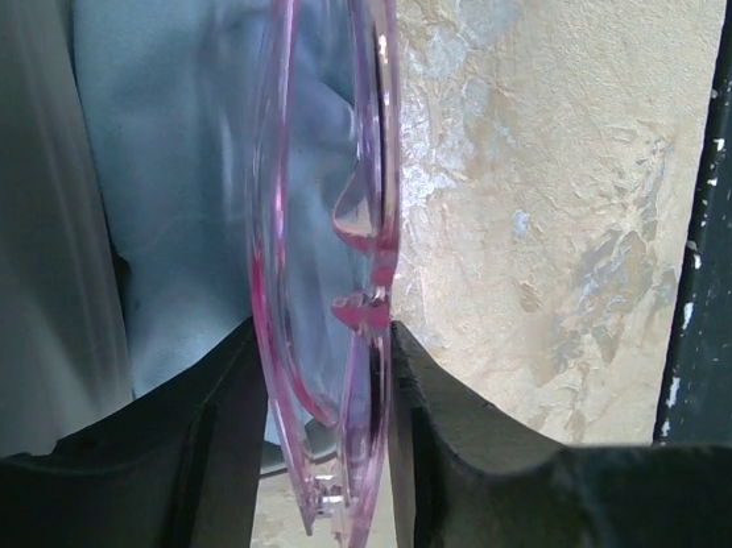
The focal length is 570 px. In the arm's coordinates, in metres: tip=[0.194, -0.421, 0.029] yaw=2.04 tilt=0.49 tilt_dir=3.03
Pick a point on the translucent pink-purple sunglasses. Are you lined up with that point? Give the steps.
Translucent pink-purple sunglasses: pixel (322, 245)
Where the gripper would land: (324, 328)
Gap right in the picture ≈ 0.001 m
Gap up in the picture ≈ 0.022 m
Picture right, in the arm's axes = (cos(yaw), sin(yaw)) = (cos(2.04), sin(2.04)) = (-0.452, 0.892)
Picture up, in the arm's axes = (-sin(yaw), cos(yaw)) = (-0.892, -0.452)
Move = gap right * picture right + gap up * picture up = 0.001 * (-0.452, 0.892) + 0.022 * (-0.892, -0.452) = (-0.020, -0.009) m
New position = tip + move = (0.194, -0.421) + (-0.020, -0.009) = (0.174, -0.430) m
Length of the move = sqrt((-0.020)^2 + (-0.009)^2) = 0.022 m
Lined up (within 0.02 m)? 0.022 >= 0.02, so no
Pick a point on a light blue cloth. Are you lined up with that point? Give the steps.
Light blue cloth: pixel (170, 179)
Where the gripper would land: (324, 328)
Gap right in the picture ≈ -0.033 m
Gap up in the picture ≈ 0.043 m
Picture right, in the arm's axes = (cos(yaw), sin(yaw)) = (cos(2.04), sin(2.04)) = (-0.452, 0.892)
Picture up, in the arm's axes = (-sin(yaw), cos(yaw)) = (-0.892, -0.452)
Move = gap right * picture right + gap up * picture up = -0.033 * (-0.452, 0.892) + 0.043 * (-0.892, -0.452) = (-0.023, -0.049) m
New position = tip + move = (0.194, -0.421) + (-0.023, -0.049) = (0.171, -0.470) m
Length of the move = sqrt((-0.023)^2 + (-0.049)^2) = 0.054 m
Lined up (within 0.02 m)? 0.054 >= 0.02, so no
